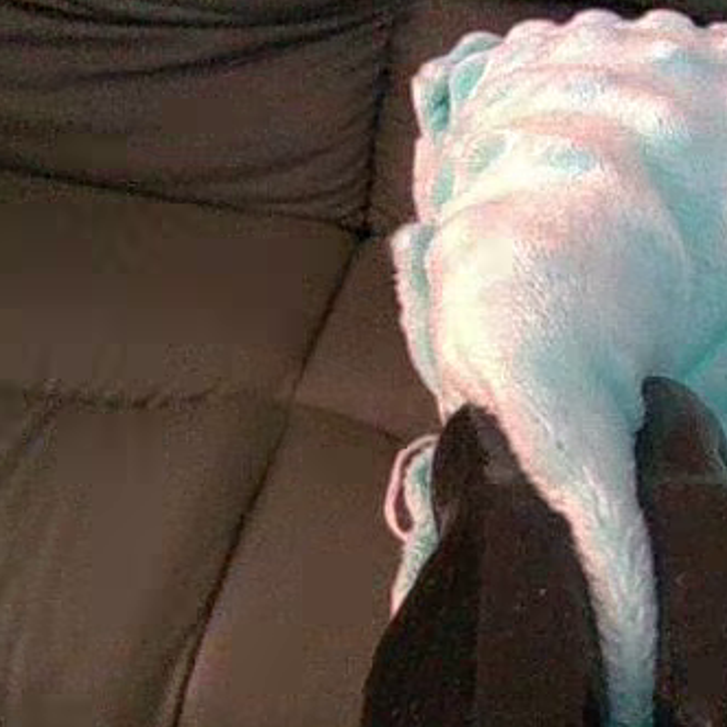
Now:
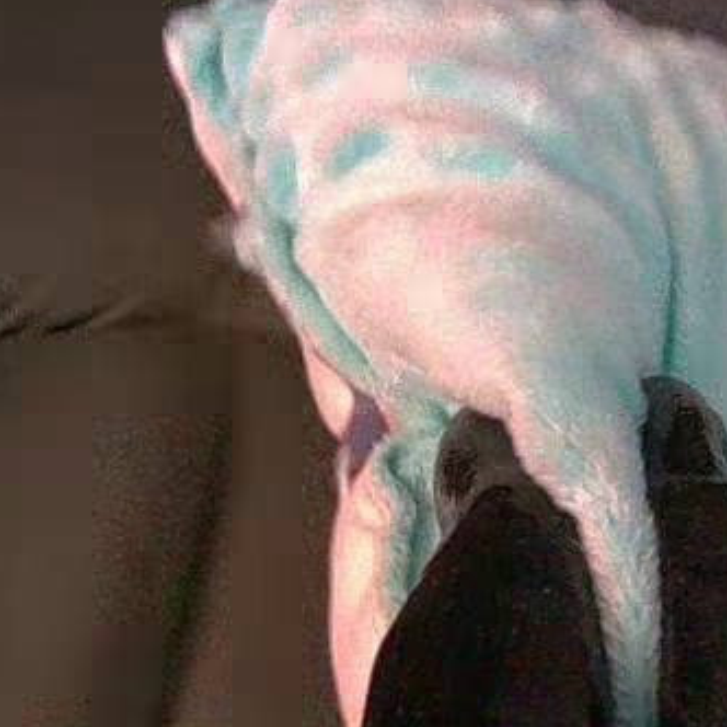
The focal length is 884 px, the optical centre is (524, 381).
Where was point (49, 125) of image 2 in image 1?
[194, 290]
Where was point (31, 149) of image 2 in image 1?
[183, 302]
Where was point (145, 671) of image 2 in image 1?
[225, 546]
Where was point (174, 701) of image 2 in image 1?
[240, 563]
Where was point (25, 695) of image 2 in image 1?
[158, 548]
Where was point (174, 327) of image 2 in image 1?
[259, 389]
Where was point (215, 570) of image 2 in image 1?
[271, 503]
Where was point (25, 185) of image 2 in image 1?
[178, 319]
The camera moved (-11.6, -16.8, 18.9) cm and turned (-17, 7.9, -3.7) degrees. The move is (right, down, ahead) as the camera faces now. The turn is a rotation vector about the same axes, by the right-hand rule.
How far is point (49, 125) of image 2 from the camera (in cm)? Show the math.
Match in image 1: (194, 290)
Lens distortion: too large to triangulate
Estimated depth ≈ 42.9 cm
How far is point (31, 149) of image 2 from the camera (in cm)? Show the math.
Match in image 1: (183, 302)
Lens distortion: too large to triangulate
Estimated depth ≈ 41.6 cm
